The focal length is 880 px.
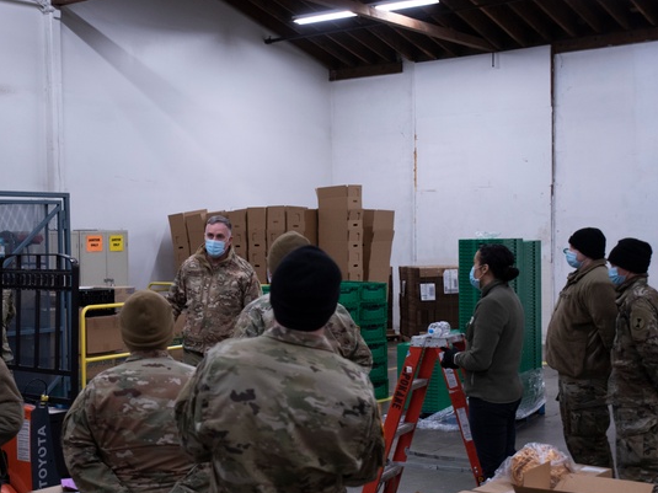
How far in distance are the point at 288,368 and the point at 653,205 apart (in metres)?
11.7

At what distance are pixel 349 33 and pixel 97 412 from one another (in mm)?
12233

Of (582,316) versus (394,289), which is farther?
(394,289)

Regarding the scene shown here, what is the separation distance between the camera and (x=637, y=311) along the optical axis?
4760mm

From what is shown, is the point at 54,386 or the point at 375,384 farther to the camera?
the point at 375,384

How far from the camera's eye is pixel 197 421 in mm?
2056

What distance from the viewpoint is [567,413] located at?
5.14 m

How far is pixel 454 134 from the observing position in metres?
14.2

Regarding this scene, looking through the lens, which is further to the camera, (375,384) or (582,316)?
(375,384)

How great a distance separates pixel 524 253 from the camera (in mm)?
8831

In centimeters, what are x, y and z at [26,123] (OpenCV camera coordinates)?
(-358, -147, 1011)

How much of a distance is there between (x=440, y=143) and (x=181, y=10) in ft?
15.2

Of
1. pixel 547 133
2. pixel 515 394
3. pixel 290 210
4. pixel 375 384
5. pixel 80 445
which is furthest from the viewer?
pixel 547 133

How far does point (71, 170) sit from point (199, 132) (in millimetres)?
2466

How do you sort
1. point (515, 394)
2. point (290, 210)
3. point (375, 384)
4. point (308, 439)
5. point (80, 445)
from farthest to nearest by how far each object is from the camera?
1. point (290, 210)
2. point (375, 384)
3. point (515, 394)
4. point (80, 445)
5. point (308, 439)

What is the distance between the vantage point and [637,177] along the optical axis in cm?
1285

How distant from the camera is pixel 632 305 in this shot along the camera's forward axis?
188 inches

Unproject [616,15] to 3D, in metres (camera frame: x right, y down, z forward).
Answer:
(3.81, -3.09, 12.50)

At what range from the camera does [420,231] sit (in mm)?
14515

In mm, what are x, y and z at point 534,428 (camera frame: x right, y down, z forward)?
(1873, 1683, 8307)

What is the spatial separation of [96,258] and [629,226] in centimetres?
746

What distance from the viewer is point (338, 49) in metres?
14.6

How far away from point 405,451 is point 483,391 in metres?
0.79
